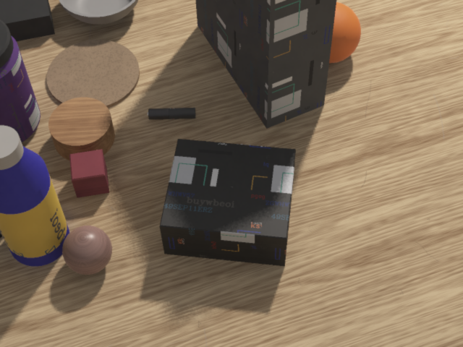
depth at the ball at (87,249):
618 millimetres
the cylinder at (81,126) range from camera:
705 millimetres
estimated depth of the battery at (171,113):
732 millimetres
the coaster at (93,72) distance to camera:
771 millimetres
sensor-to-point (23,105) distance:
695 millimetres
sensor-to-point (88,86) distance:
761 millimetres
nearest to cam (point (107,256)|point (365,37)):
point (107,256)
sensor-to-point (259,246) distance:
627 millimetres
